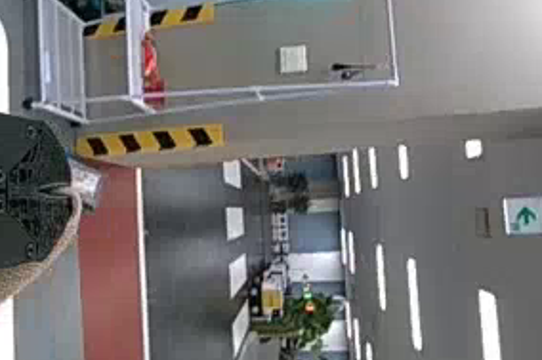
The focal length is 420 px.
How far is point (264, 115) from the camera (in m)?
1.985
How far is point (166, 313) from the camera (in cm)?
356.2
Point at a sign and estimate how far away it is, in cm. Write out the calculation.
Pixel: (525, 208)
Edges: (526, 197), (526, 235)
Apparent span = 235 - 197 = 38 px
True span: about 23.7 cm
Depth = focal length * true span / apparent span = 420 * 23.7 / 38 = 261.9 cm
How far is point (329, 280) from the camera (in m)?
12.660
